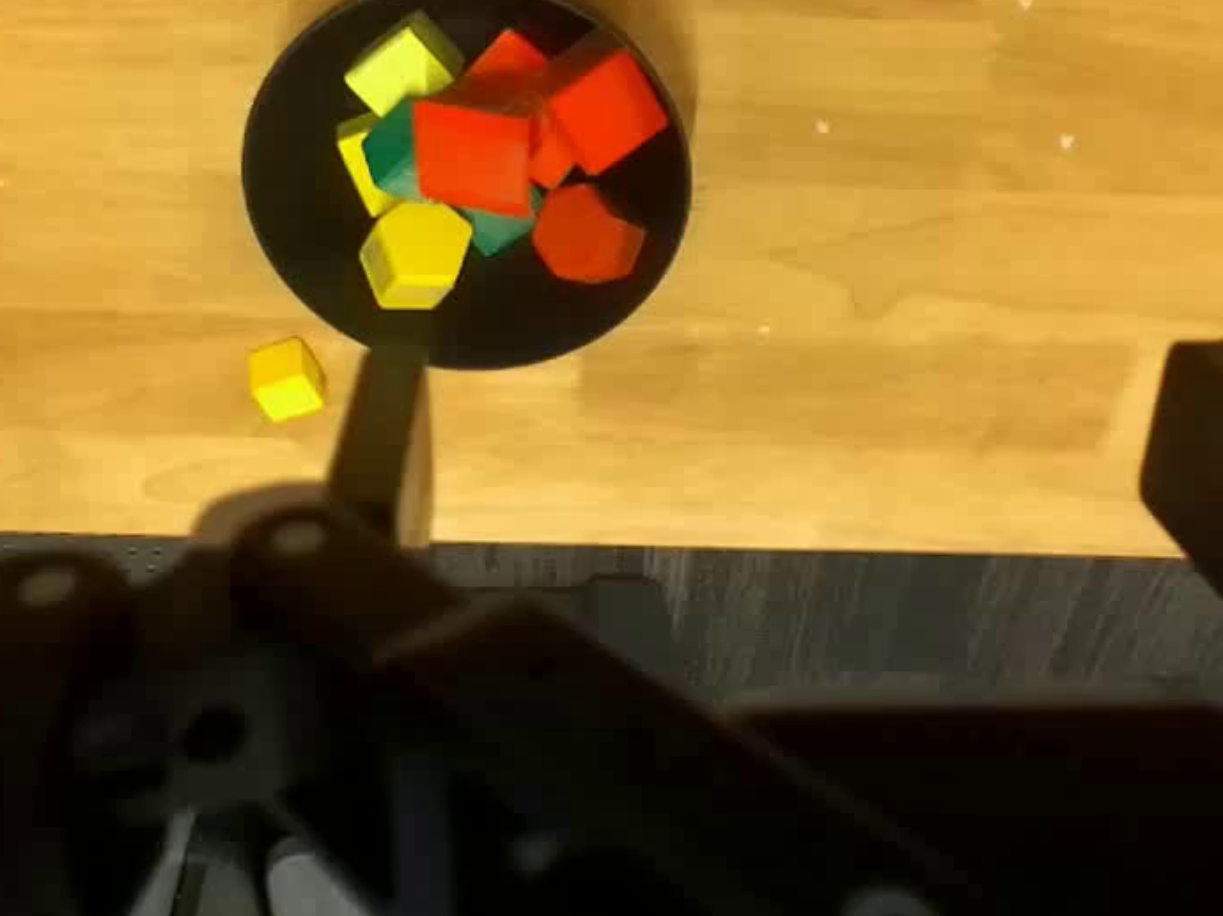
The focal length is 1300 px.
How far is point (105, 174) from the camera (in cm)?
54.8
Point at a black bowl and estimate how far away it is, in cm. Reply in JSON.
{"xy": [286, 208], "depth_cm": 52.5}
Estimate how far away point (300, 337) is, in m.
0.592
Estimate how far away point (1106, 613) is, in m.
1.754
